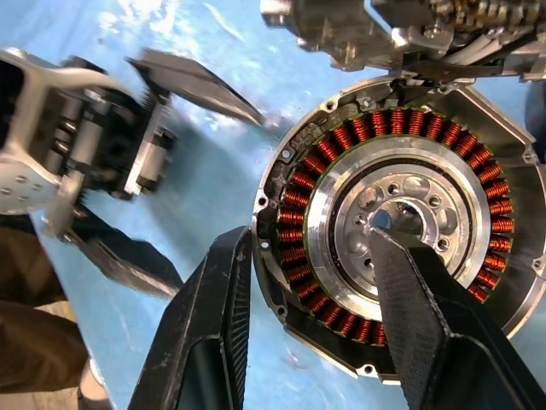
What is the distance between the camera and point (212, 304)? It's roughly 6.6 centimeters from the lens.
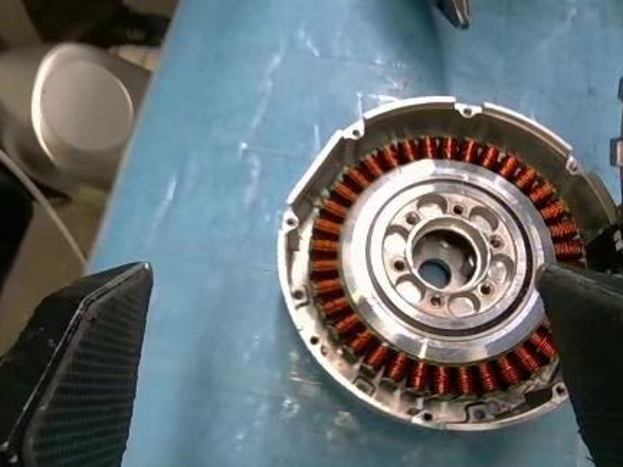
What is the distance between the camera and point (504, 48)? It's roughly 21.9 centimeters from the lens.
